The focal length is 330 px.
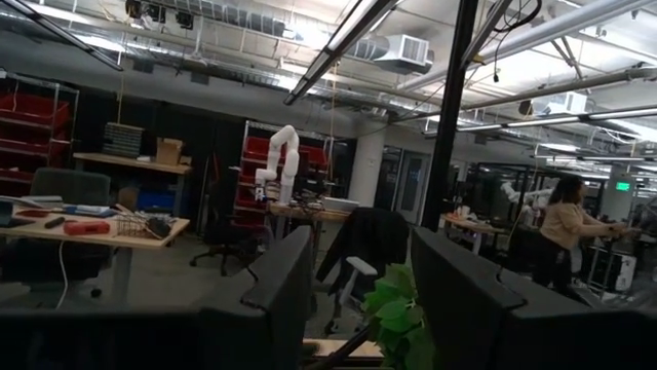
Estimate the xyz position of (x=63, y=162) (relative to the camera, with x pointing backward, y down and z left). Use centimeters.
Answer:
(-388.6, -29.5, 316.3)

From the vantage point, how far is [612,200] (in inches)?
194.40

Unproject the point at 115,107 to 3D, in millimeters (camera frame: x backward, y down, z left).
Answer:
(-4211, -1029, 2752)

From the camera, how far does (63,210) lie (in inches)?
81.24

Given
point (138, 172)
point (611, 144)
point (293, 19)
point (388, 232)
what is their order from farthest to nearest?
point (611, 144)
point (138, 172)
point (293, 19)
point (388, 232)

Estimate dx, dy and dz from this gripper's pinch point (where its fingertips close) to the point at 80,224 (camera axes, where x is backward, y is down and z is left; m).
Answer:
(-1.719, 0.185, 1.401)

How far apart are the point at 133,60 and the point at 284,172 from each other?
3.589m

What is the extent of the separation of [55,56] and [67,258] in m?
3.606

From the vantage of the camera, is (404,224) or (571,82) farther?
(571,82)

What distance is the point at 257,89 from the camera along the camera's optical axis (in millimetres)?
5174

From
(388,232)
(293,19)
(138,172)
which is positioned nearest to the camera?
(388,232)

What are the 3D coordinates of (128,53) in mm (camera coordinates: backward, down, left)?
(-4579, -1862, 2809)

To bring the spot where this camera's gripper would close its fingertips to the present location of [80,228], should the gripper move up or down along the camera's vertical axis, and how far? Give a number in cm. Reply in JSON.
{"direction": "down", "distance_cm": 20.4}

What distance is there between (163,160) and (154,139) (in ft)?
1.124

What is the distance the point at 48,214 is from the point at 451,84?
230.8 centimetres

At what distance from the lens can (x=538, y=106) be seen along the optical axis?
4.806 metres

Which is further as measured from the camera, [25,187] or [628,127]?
[628,127]

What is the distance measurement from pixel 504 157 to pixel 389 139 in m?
1.954

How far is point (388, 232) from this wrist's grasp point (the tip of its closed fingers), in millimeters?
2294

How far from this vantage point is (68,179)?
2.420m

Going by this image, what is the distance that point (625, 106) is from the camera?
13.434 feet

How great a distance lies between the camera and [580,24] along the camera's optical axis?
2.551m

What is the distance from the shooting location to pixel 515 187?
202.20 inches

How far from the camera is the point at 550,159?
212.65 inches

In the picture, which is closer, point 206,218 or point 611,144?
point 206,218

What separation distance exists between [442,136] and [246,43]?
13.862 feet

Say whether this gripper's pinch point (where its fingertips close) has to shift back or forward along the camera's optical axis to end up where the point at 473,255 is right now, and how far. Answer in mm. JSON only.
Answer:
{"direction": "back", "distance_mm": 27}
